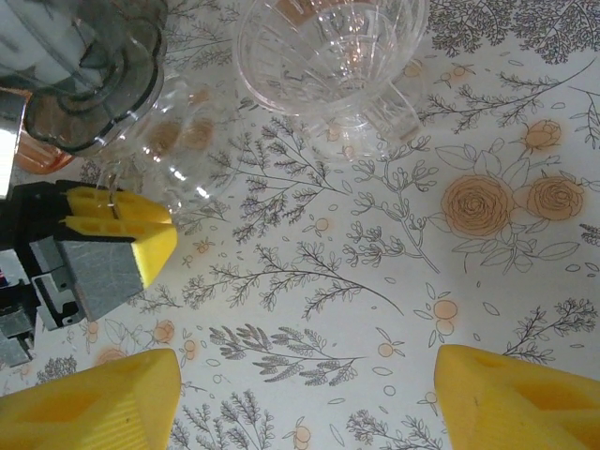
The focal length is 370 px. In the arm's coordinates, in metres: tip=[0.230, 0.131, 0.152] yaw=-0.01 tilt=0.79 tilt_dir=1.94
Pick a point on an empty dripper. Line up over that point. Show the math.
Empty dripper: at (327, 47)
Spot straight below the gripper: (389, 344)
Error right in the picture ≈ -0.026 m
Error up in the picture ≈ 0.219 m
Picture right, in the arm's axes = (cos(yaw), sin(yaw)) = (cos(-0.01), sin(-0.01)) = (1.000, -0.010)
Picture up, in the arm's axes = (-sin(yaw), cos(yaw)) = (0.010, 1.000)
Move = error right · picture right + error up · picture up = -0.026 · (1.000, -0.010) + 0.219 · (0.010, 1.000) = (-0.024, 0.219) m
Goal = tip + move = (0.230, 0.131) + (-0.024, 0.219) = (0.206, 0.350) m
Length of the move = √((-0.024)² + 0.219²) = 0.220 m
Lined up to begin with (within 0.02 m)? 0.220 ≥ 0.02, so no
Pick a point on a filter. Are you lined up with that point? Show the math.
Filter: at (42, 37)
Spot straight below the gripper: (389, 344)
Error right in the picture ≈ -0.127 m
Error up in the picture ≈ 0.143 m
Picture right, in the arm's axes = (cos(yaw), sin(yaw)) = (cos(-0.01), sin(-0.01)) = (1.000, -0.010)
Picture up, in the arm's axes = (-sin(yaw), cos(yaw)) = (0.010, 1.000)
Move = error right · picture right + error up · picture up = -0.127 · (1.000, -0.010) + 0.143 · (0.010, 1.000) = (-0.126, 0.144) m
Goal = tip + move = (0.230, 0.131) + (-0.126, 0.144) = (0.104, 0.275) m
Length of the move = √((-0.126)² + 0.144²) = 0.191 m
Lined up (within 0.02 m)? 0.191 ≥ 0.02, so no
